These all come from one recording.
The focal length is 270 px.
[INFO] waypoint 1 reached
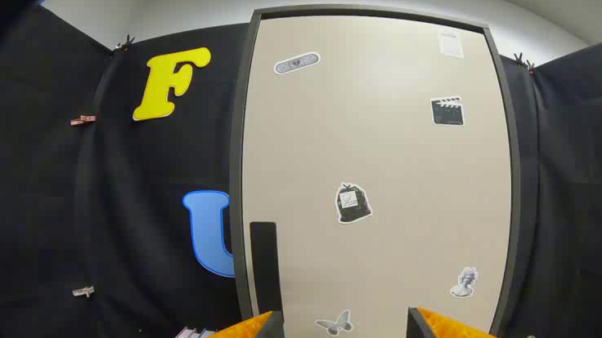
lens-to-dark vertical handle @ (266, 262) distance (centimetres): 31.0
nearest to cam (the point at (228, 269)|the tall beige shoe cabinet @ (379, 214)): tall beige shoe cabinet @ (379, 214)
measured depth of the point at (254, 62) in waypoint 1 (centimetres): 36.0
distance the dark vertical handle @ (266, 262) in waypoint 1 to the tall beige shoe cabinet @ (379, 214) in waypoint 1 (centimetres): 15.6
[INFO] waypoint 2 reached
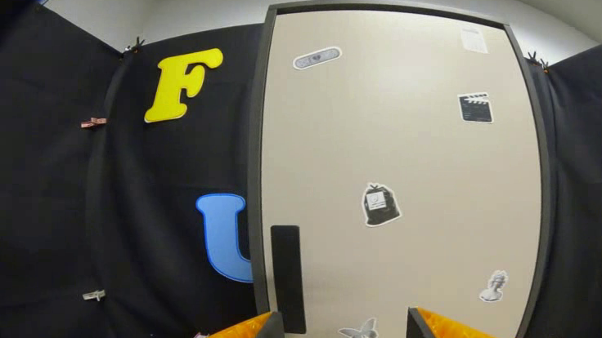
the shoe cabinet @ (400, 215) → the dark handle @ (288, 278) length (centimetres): 15.5
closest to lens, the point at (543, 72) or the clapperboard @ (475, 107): clapperboard @ (475, 107)
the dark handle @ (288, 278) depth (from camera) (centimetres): 28.6
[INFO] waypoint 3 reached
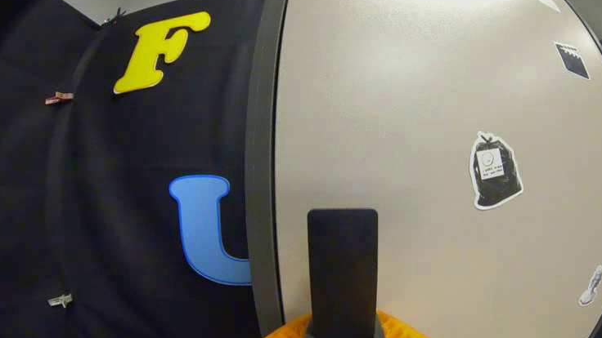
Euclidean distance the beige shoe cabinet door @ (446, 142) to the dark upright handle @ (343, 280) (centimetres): 11.2
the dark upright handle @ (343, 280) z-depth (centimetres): 10.5
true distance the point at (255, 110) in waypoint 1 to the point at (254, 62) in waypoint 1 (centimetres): 9.2
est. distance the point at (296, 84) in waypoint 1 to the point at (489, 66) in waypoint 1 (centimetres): 29.3
